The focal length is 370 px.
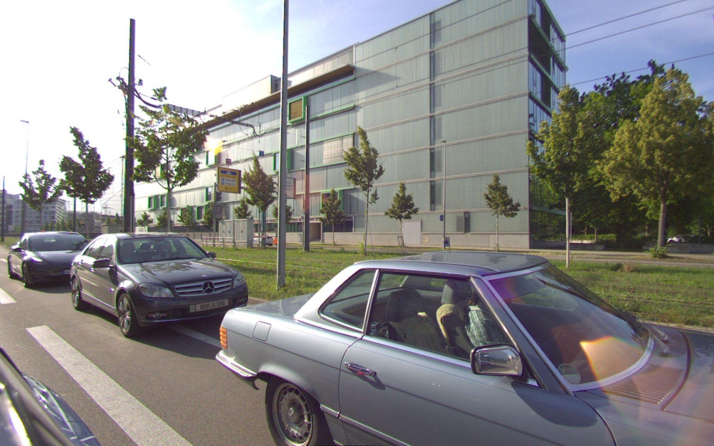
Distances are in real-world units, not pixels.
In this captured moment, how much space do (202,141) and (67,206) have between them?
59.7m

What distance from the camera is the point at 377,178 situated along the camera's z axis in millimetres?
20161

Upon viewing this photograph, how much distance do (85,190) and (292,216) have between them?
33221 mm

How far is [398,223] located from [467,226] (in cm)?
864

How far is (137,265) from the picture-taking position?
22.0 feet

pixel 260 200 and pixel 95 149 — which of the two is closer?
pixel 95 149

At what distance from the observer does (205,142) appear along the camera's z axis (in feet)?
42.8

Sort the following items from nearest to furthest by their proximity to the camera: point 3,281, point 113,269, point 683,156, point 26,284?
point 113,269 < point 26,284 < point 3,281 < point 683,156

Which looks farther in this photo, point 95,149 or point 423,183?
point 423,183

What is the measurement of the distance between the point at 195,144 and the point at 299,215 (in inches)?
1724

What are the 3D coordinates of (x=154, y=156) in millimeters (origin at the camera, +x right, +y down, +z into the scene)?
(-6900, -2224, 13025)

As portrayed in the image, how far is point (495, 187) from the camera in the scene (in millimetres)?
31371

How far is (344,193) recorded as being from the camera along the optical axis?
50593mm

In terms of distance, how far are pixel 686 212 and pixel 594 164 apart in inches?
1107

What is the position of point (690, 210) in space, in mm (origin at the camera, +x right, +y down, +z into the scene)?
(29955, -963, 32810)

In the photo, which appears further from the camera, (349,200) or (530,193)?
(349,200)

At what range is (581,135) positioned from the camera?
13073 mm

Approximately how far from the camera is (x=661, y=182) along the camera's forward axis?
2423 cm

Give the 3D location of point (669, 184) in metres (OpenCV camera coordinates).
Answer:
(20.82, -2.35, 24.27)

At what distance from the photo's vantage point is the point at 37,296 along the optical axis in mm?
8418

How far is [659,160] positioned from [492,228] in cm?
1677

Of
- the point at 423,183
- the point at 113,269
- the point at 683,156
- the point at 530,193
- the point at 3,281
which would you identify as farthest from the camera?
the point at 423,183

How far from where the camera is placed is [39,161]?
90.1 feet
